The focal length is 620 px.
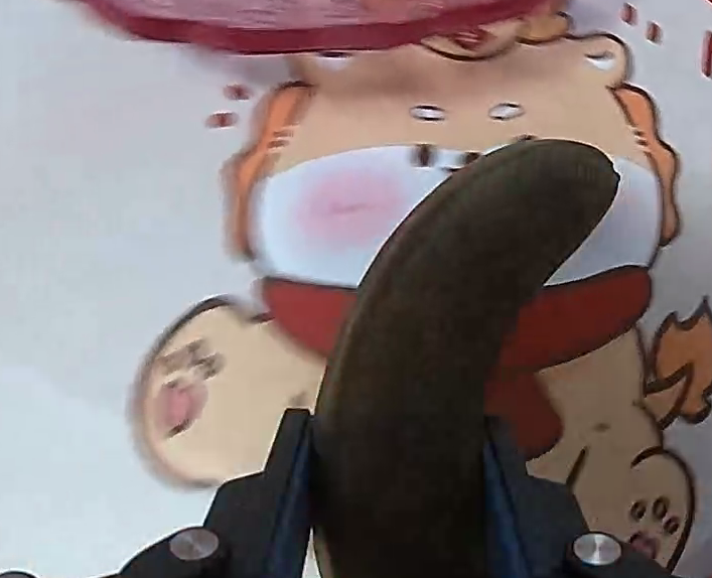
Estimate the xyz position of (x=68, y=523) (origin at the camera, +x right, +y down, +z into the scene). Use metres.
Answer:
(-0.107, 0.086, 0.200)

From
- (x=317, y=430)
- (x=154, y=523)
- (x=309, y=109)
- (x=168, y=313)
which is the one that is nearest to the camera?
(x=317, y=430)

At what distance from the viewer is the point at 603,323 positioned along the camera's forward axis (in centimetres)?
21.5

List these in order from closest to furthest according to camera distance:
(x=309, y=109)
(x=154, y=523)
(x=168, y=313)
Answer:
(x=154, y=523) < (x=168, y=313) < (x=309, y=109)

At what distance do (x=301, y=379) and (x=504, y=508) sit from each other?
5.00 inches

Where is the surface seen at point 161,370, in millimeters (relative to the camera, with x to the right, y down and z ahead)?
(-70, 29, 216)

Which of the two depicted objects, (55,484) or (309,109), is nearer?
(55,484)

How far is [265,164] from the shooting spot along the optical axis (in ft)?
0.78

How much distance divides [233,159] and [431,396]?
159mm

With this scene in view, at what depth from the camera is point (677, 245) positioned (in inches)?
8.75

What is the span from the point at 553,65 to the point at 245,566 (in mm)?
238

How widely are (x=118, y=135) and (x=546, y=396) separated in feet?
0.65

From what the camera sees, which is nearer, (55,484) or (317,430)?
(317,430)

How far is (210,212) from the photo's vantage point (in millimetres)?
232

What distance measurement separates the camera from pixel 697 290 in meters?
0.22

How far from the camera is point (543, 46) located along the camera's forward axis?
25.0 cm

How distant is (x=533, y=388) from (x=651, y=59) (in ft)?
0.53

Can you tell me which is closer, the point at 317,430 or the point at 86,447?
the point at 317,430

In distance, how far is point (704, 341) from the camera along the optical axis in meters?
0.21

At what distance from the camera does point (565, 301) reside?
217mm

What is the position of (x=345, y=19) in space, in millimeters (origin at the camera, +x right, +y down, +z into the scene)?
(-4, -81, 175)

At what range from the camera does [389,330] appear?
4.35 inches

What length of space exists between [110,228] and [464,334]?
17.0cm
